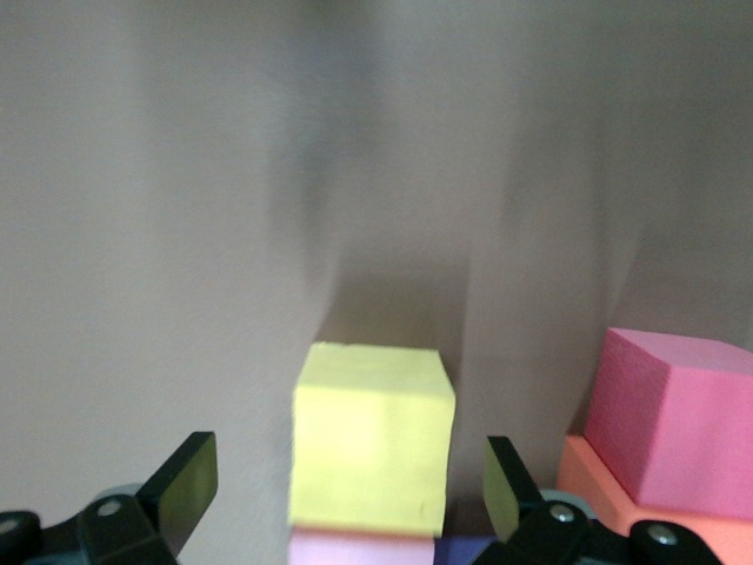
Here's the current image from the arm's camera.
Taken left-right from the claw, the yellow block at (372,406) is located 0.7 cm right.
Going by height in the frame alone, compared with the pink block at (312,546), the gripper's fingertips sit higher.
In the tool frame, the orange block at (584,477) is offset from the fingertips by 10.7 cm right, 3.2 cm down and 4.8 cm forward.
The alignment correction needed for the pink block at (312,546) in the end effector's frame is 1.8 cm left and 4.6 cm down.
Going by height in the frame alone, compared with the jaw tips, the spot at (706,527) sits lower.
